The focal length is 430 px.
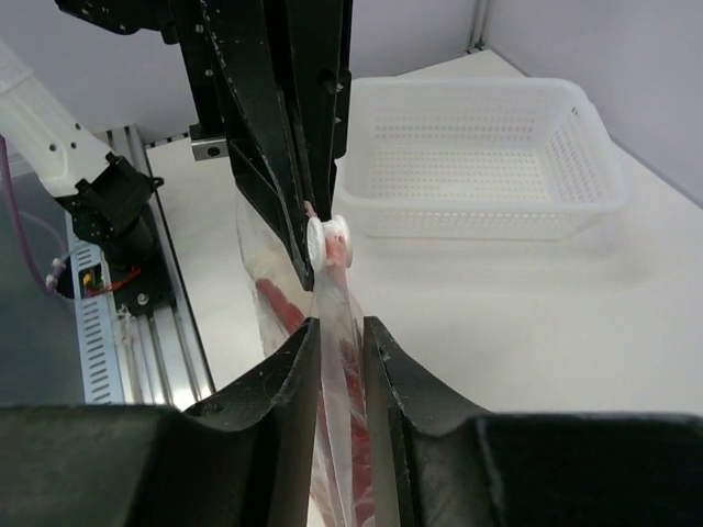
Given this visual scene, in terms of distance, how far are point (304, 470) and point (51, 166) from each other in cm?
45.2

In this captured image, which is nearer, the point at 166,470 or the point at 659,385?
the point at 166,470

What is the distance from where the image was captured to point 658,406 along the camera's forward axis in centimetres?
44.8

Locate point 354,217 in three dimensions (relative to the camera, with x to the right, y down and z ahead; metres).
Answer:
(0.004, -0.070, 0.613)

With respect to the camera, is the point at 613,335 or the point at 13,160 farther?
the point at 13,160

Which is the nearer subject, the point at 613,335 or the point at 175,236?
the point at 613,335

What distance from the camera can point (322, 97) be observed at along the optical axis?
0.539 feet

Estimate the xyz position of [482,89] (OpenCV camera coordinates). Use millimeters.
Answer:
(195, -264, 634)

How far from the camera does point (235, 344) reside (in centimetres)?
50.4

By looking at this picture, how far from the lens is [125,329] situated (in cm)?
51.4

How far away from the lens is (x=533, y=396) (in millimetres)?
458

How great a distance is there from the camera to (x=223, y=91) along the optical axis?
17.6 cm

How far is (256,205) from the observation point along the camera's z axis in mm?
207

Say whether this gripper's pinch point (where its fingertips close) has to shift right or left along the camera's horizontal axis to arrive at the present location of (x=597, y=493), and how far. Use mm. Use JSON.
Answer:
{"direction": "right", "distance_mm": 21}

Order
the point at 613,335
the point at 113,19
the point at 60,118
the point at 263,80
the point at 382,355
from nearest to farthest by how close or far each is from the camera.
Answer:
the point at 382,355
the point at 263,80
the point at 113,19
the point at 60,118
the point at 613,335

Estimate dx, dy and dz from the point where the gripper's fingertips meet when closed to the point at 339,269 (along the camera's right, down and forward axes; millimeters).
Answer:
(-1, -19, 11)

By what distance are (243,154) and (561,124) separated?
0.586m

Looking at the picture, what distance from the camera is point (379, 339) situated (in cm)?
11.9

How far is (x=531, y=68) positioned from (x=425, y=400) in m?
0.925

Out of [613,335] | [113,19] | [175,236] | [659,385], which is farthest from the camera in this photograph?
[175,236]

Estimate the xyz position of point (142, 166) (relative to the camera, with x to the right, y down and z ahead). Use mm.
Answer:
(-339, -164, 693)

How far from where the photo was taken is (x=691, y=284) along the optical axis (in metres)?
0.536

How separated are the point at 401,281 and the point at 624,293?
0.912 feet

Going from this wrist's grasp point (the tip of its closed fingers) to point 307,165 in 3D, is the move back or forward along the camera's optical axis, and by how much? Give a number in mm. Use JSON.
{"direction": "forward", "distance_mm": 19}

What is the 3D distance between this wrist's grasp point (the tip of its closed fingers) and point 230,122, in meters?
0.105

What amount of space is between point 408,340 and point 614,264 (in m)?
0.298

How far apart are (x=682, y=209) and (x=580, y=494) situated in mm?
752
